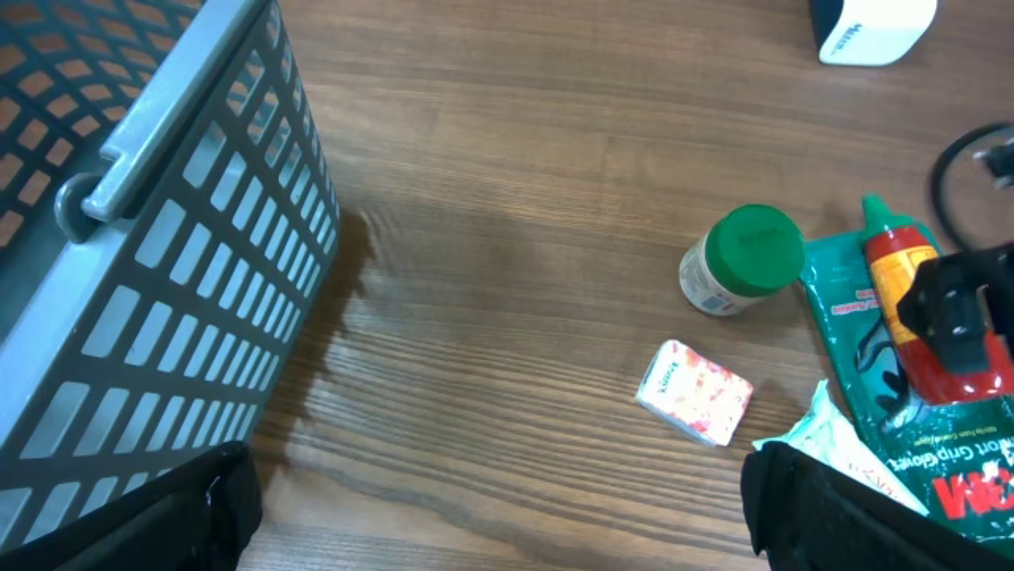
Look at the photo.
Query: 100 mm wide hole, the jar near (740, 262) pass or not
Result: yep
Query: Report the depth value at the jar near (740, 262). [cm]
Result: ~36.9 cm
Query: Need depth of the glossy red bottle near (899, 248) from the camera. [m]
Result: ~0.399 m
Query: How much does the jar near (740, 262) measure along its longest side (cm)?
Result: ~9.9 cm
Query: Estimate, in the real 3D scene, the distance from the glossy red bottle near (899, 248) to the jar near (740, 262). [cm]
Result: ~14.3 cm
